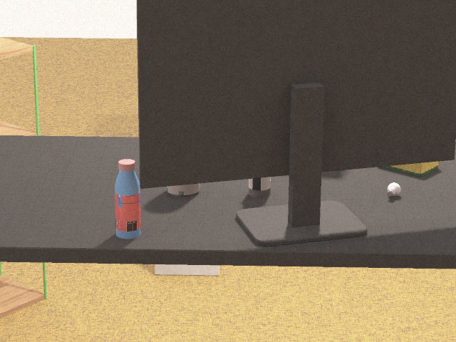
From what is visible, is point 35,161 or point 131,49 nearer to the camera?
point 35,161

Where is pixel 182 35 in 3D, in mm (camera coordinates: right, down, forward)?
(-80, -236, 2223)

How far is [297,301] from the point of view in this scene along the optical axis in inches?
154.28

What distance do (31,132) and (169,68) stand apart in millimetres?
1574

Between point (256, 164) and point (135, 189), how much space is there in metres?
0.23

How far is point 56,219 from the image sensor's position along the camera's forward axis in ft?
7.98

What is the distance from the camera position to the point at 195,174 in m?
2.32

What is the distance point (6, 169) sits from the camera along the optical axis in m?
2.70

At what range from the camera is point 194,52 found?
2.24 m

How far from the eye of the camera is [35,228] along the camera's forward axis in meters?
2.39

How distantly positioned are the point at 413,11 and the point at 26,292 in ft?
6.51

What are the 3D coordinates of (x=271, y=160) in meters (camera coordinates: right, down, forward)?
(0.080, -0.019, 2.350)

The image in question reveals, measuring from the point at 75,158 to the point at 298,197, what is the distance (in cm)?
61.7

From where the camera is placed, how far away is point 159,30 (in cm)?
220.8

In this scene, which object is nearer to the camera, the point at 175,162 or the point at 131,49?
the point at 175,162

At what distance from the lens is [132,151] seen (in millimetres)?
2811

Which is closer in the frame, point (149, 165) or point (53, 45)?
point (149, 165)
